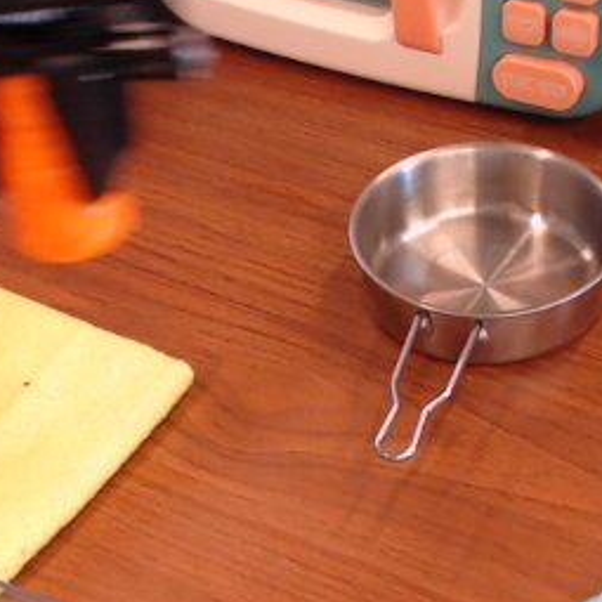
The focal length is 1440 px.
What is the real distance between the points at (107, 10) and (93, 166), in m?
0.043
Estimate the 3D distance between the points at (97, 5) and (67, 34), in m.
0.023
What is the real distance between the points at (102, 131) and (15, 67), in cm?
2.8
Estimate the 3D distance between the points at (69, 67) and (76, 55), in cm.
0.3
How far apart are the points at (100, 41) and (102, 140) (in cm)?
2.7
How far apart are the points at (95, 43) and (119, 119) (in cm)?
2.0
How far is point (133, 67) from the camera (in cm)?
36.3
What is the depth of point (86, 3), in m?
0.344
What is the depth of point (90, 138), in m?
0.372
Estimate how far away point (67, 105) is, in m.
0.364
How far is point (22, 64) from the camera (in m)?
0.369
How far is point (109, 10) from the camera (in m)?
0.357
